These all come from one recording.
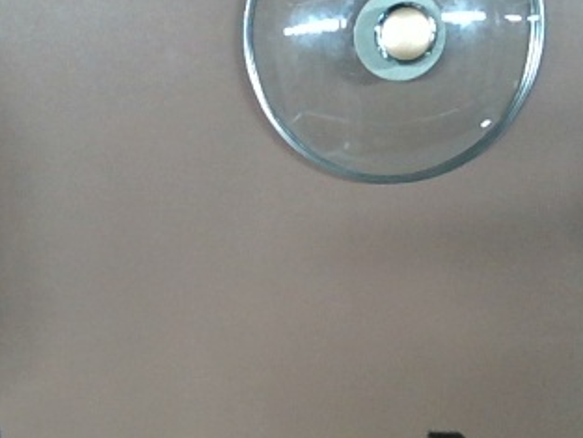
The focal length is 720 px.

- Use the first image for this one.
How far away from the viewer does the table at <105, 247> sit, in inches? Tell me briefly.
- I'd say 24.5 inches.
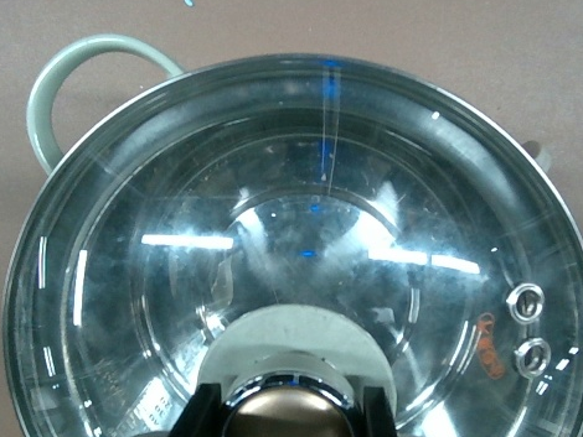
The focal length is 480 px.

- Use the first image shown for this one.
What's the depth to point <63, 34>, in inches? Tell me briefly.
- The camera is 22.7 inches from point <63, 34>.
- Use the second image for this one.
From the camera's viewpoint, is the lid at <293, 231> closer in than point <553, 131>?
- yes
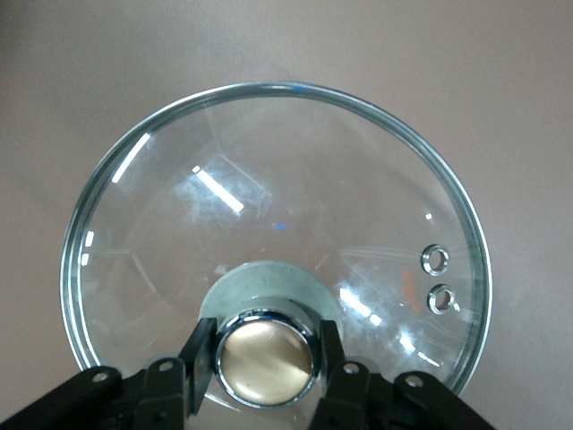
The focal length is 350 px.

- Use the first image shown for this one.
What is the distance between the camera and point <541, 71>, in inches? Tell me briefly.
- 23.6 inches or so.
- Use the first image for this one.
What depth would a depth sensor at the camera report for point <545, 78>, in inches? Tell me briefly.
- The depth is 23.6 inches.
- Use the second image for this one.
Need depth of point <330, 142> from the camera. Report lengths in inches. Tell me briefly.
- Maybe 7.0 inches.
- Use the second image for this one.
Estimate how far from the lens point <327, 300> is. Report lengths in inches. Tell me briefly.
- I'd say 7.1 inches.
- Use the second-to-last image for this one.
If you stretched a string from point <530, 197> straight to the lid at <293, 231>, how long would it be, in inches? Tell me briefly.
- 3.4 inches or so.
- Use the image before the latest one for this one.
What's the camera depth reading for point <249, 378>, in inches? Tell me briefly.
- 5.2 inches, roughly.
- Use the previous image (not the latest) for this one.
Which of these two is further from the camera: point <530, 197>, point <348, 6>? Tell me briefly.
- Point <348, 6>, I'd say.
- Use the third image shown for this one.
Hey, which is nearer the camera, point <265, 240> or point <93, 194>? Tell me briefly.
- Should be point <93, 194>.
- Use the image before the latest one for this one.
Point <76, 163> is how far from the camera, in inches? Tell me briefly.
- Looks like 7.0 inches.
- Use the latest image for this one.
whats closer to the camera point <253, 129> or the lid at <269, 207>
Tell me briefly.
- It's point <253, 129>.
